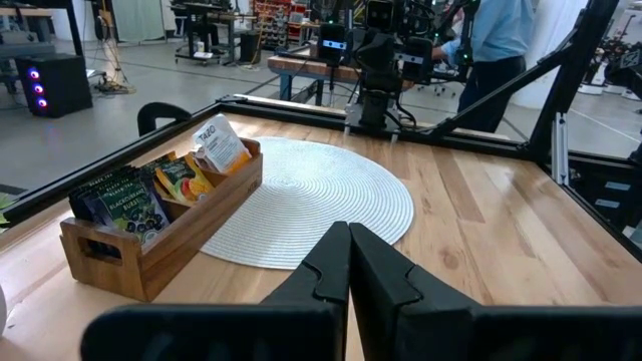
| TCP to the long wooden compartment tray at (x=150, y=266) along tool axis | 5.6in |
| side shift to align with the long wooden compartment tray at (x=150, y=266) | Left: 6.3in |
| the long wooden compartment tray at (x=150, y=266) up/down offset (gripper frame) | Down: 4.2in |
